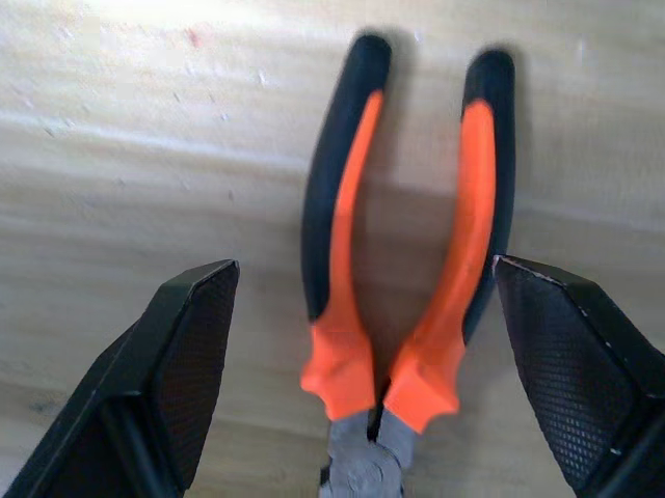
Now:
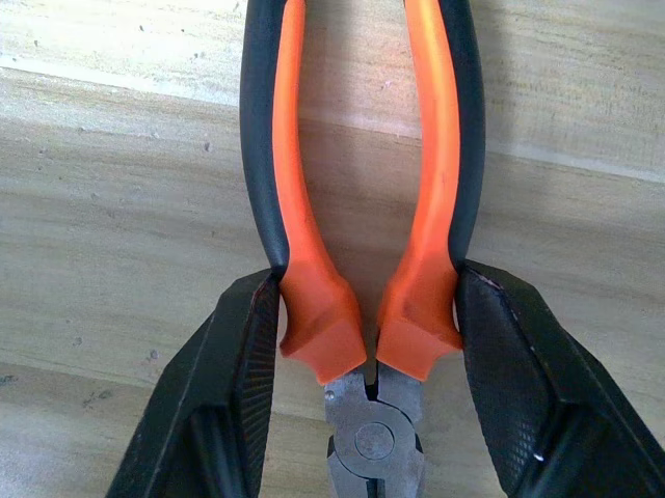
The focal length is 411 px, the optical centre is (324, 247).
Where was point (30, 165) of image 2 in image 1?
[78, 212]
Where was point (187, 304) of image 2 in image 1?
hidden
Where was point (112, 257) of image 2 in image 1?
[146, 292]
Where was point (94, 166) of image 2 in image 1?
[132, 212]
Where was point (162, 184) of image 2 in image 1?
[192, 227]
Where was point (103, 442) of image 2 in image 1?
hidden
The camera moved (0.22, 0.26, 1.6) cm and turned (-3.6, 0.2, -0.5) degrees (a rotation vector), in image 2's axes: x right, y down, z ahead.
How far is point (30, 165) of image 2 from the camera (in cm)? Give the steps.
Same point in image 1: (78, 212)
Lens distortion: small
Without the rotation = (78, 212) rotated by (3.6, -0.2, 0.5) degrees = (75, 184)
Disparity in x = 75 − 30 = 45 px
Pixels from centre = 75 − 324 = -249 px
Depth = (focal length × move right − pixels from centre × move ahead) / disparity = (411 × 0.22 − (-249) × 1.6) / 45 = (90.42 − (-398.4)) / 45 = 488.82 / 45 = 10.9 cm
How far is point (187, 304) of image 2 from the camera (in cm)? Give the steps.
Same point in image 1: hidden, so can't triangulate
Estimated depth ≈ 11.5 cm
